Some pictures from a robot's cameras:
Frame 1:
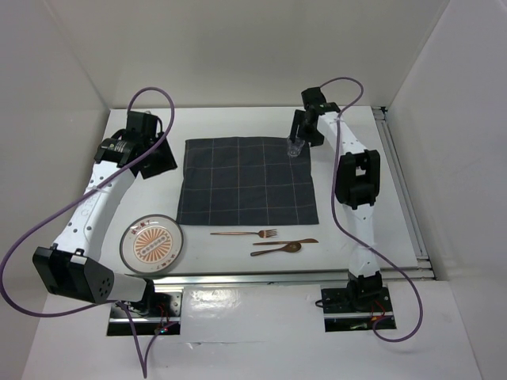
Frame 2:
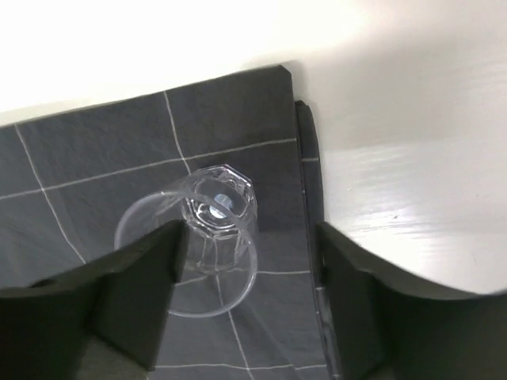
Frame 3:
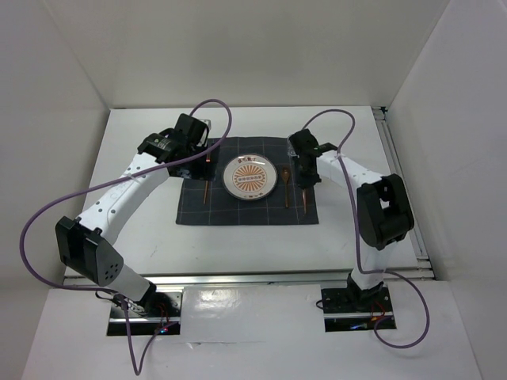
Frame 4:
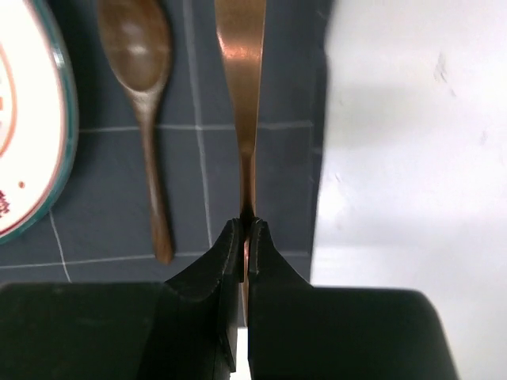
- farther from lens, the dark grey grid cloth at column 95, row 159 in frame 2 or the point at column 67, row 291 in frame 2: the dark grey grid cloth at column 95, row 159 in frame 2
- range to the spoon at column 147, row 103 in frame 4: 6.4 in
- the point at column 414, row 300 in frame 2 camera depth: 2.2 in
